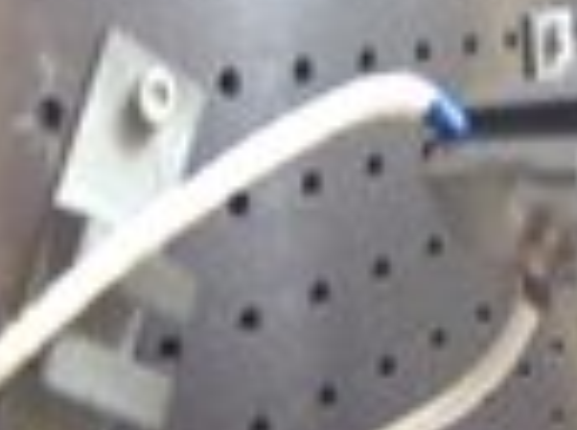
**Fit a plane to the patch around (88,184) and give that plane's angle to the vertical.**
86 deg

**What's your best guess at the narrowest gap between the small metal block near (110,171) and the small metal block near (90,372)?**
17 mm

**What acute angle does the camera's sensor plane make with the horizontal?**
36 deg

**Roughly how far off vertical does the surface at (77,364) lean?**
88 deg

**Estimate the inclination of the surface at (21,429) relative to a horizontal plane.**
1 deg

